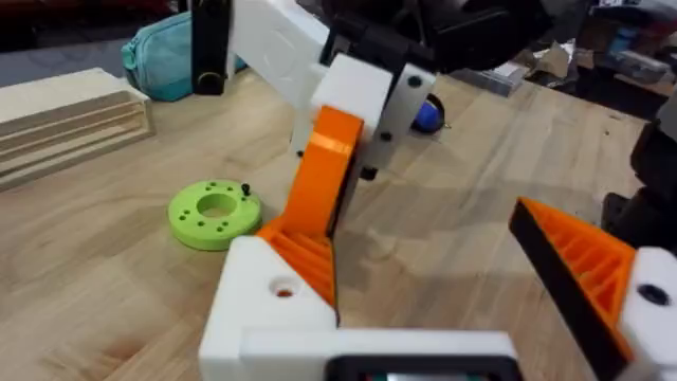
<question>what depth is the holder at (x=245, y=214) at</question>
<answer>around 14.8 inches</answer>
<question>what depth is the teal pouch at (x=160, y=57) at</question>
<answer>around 21.3 inches</answer>
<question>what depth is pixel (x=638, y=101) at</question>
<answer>around 66.4 inches</answer>
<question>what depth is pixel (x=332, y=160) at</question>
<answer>around 5.6 inches</answer>
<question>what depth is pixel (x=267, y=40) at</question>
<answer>around 10.4 inches</answer>
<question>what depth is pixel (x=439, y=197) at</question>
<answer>around 19.0 inches</answer>
